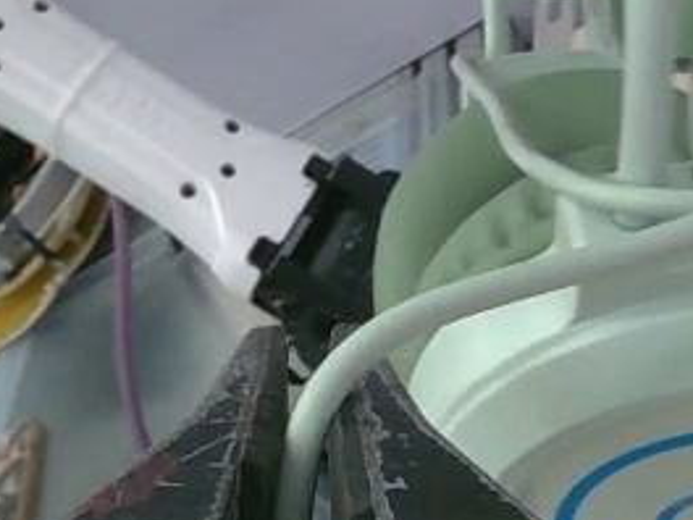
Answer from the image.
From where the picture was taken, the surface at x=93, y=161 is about 483 millimeters away.
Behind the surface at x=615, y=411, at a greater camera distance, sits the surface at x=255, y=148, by 310 millimeters.
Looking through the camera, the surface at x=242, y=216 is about 480 millimeters away.
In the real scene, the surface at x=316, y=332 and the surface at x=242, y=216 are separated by 60 millimeters, point to point.
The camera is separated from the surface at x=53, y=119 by 473 millimeters.
